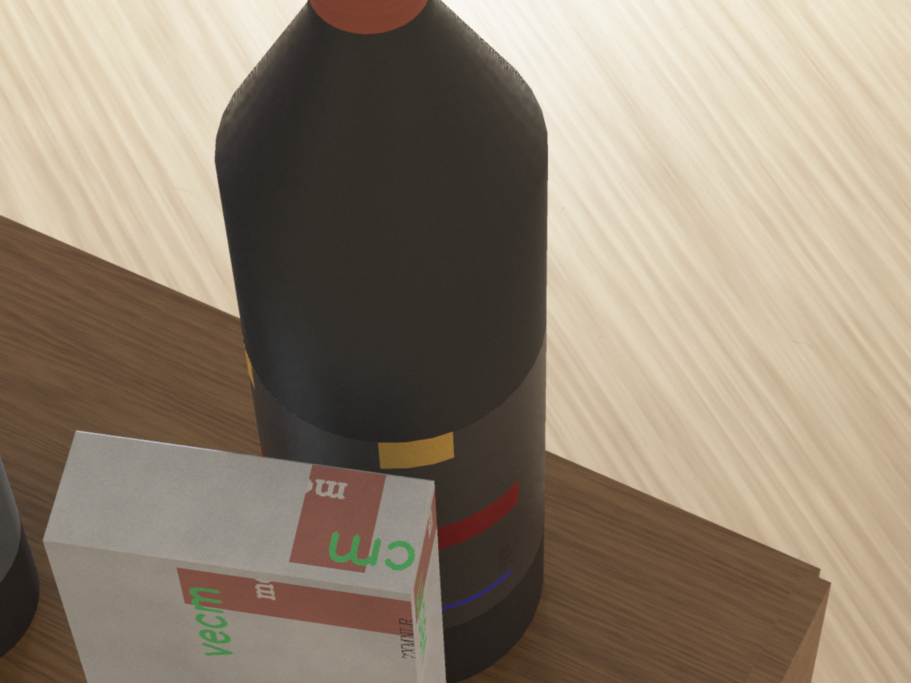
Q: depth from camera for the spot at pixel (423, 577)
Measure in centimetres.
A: 70.4 centimeters
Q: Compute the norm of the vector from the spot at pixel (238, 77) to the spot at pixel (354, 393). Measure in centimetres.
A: 96.2 centimeters
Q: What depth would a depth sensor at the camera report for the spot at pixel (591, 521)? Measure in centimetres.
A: 88.6 centimeters
